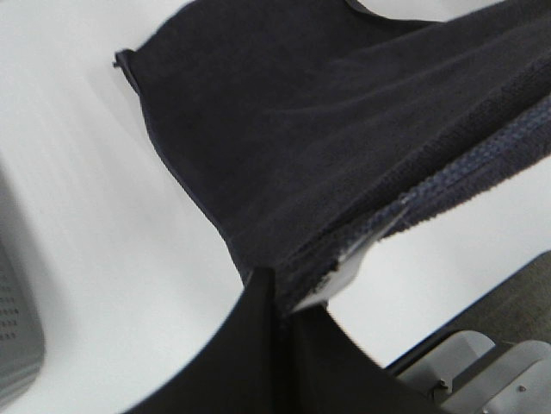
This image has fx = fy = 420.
**Compare the spot at x=239, y=338 with the spot at x=419, y=294: which one is closer to the camera?**
The spot at x=239, y=338

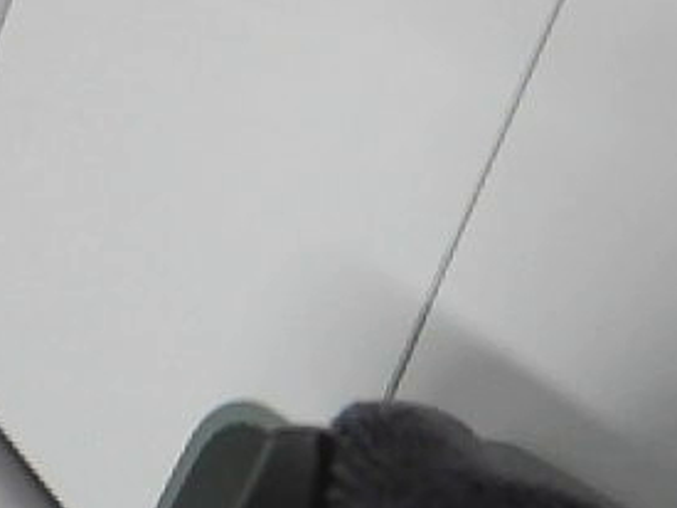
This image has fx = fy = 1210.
**Compare the spot at x=321, y=117 with the spot at x=23, y=171: which one is closer to the camera?**
The spot at x=321, y=117

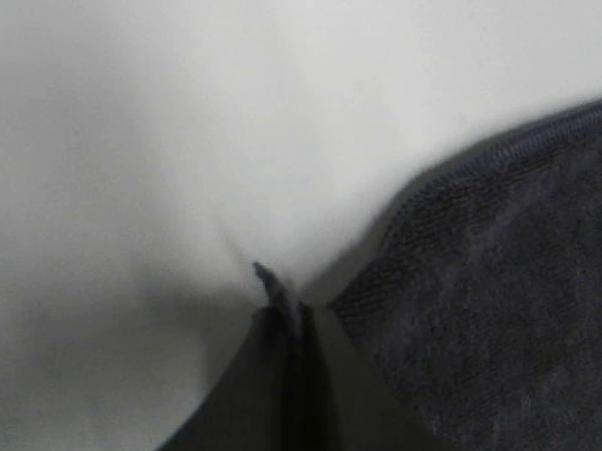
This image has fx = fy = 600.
**Compare the spot at x=425, y=212 with the spot at x=84, y=272: which one is closer to the camera?**
The spot at x=84, y=272

